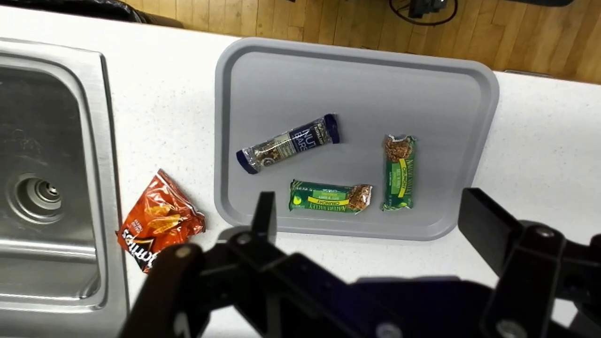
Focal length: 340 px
Measure the dark blue nut bar at (291, 142) to the point at (271, 57), straight line. No need to be exact.
=> about 13 cm
The point at (455, 35) vs the dark blue nut bar at (291, 142): is the first one farther from the camera? (Y/N)
=> Y
am i right that the point at (271, 57) is further from camera than the point at (484, 57)
(Y/N)
=> N
Which lies at a shorter distance from the camera: the point at (170, 123) or the point at (70, 160)?
=> the point at (170, 123)
